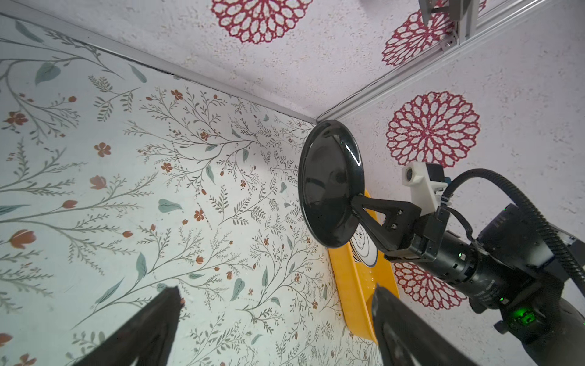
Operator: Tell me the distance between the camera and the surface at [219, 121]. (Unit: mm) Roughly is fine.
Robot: ~395 mm
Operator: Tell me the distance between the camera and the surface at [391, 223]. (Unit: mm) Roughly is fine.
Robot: ~283 mm
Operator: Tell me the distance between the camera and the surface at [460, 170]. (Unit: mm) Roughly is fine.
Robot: ~532 mm
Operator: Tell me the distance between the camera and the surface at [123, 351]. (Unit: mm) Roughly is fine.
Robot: ~61 mm
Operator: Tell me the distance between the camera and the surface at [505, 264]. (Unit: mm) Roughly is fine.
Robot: ~238 mm
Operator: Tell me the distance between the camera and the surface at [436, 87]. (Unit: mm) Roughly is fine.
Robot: ~558 mm
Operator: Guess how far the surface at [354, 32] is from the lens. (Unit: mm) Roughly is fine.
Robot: ~434 mm
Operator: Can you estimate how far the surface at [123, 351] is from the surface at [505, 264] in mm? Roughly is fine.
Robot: ~364 mm
